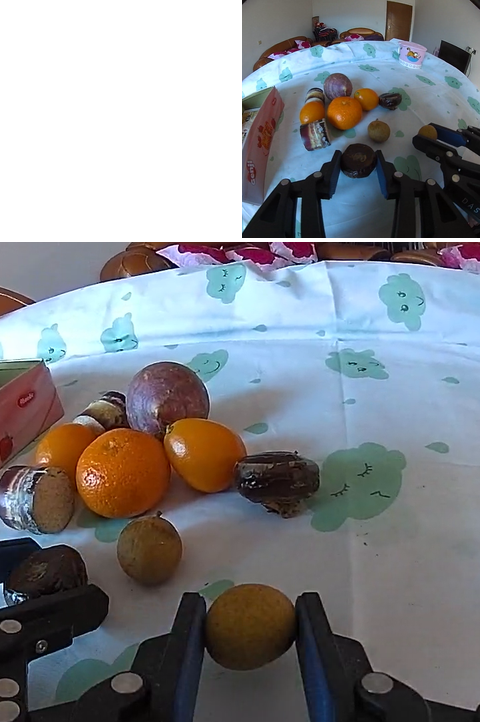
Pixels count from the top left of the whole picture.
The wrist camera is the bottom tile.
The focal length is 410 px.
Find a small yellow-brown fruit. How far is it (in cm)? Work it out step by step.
Location: (250, 624)
Endpoints: (250, 583), (250, 670)
Span in pixels = 670 - 583 = 87 px
Physical span ≈ 2.4 cm
Distance from the camera = focal length × physical span / span in pixels = 410 × 2.4 / 87 = 11.3 cm
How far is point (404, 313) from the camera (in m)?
0.327
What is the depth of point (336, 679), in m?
0.076
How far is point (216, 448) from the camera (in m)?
0.184
